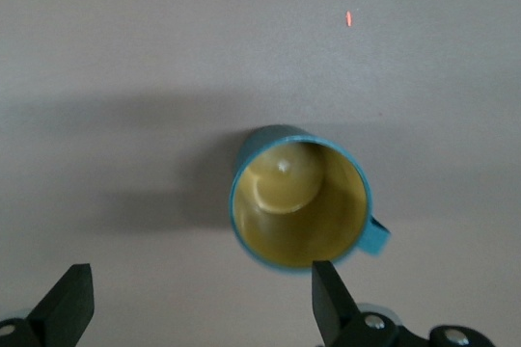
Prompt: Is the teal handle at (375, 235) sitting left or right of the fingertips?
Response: The teal handle at (375, 235)? right.

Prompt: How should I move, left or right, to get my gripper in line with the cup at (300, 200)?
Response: Looks like right.

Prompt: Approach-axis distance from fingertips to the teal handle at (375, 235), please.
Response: Roughly 7.8 cm.

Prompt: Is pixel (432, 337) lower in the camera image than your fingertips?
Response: Yes.

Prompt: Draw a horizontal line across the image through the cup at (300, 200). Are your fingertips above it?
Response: No.

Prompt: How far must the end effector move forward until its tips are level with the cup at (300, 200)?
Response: 13.9 cm along the approach axis.

